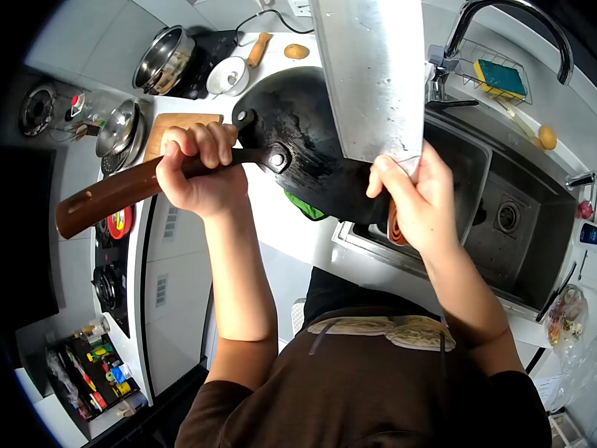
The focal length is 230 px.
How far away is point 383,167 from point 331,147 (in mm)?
67

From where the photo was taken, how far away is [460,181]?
0.518 m

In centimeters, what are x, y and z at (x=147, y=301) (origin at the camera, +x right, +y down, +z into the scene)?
(-80.1, 38.8, 95.5)

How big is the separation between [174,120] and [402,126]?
29.57 inches

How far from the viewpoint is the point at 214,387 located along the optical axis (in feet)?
0.651

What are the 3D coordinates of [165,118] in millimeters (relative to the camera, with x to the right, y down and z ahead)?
(-495, -372, 661)

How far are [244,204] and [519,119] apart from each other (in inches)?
26.86

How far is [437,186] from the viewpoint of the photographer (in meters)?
0.165

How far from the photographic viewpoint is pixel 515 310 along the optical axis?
35.7cm

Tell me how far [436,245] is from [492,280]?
2.130ft

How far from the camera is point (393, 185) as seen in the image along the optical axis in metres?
0.179

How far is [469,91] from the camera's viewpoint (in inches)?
15.24

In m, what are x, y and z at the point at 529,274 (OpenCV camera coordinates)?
(1.028, 0.233, 0.614)

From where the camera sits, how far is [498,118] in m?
0.364

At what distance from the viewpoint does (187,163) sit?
18.9 cm

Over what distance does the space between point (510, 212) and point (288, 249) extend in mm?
756

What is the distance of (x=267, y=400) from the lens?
0.168 meters

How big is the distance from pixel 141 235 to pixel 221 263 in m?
0.777
